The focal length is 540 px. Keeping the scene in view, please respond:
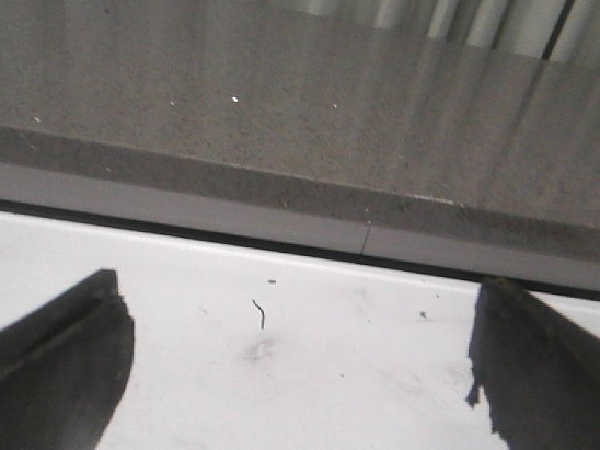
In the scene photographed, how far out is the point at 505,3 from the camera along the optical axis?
1004 mm

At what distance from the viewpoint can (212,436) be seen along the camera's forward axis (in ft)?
1.238

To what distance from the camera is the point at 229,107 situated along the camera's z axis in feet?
1.933

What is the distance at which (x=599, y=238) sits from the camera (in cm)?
52.1

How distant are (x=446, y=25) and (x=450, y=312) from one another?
705 mm

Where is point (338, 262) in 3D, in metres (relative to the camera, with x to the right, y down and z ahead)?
(0.040, 0.038, 0.556)

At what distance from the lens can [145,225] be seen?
0.545 metres

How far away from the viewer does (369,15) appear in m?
1.027

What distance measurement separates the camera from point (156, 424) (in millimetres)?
378

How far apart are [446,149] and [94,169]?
369 mm

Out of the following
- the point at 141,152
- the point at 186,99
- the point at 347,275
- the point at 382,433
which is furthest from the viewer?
the point at 186,99

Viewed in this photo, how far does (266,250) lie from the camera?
549 mm

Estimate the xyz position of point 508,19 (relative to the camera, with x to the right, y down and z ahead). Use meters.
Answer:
(0.411, -0.405, 1.034)

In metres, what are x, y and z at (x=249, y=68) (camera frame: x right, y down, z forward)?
(-0.068, -0.208, 0.703)

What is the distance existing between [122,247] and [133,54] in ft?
0.939

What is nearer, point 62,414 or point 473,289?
point 62,414

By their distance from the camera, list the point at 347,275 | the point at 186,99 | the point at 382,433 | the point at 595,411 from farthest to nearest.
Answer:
the point at 186,99, the point at 347,275, the point at 382,433, the point at 595,411

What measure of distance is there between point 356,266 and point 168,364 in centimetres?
21.7

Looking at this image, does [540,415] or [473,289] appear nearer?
[540,415]

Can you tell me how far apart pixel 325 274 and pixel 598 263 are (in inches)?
10.83

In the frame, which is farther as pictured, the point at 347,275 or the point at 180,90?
the point at 180,90

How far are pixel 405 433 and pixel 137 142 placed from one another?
1.093 ft

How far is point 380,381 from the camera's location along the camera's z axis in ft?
1.446
